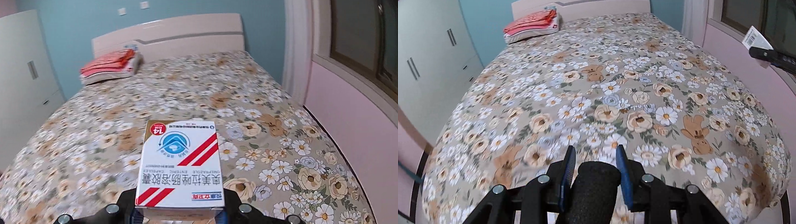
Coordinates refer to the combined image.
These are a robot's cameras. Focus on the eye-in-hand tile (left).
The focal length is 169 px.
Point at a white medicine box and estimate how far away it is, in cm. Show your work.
Pixel: (180, 167)
Edges: (139, 170), (221, 170)
Span in pixels = 221 - 139 = 82 px
True span ~ 4.6 cm
Depth = focal length * true span / span in pixels = 169 * 4.6 / 82 = 9.5 cm
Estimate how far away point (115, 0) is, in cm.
138.8
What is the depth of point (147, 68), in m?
1.593
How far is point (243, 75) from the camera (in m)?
1.076
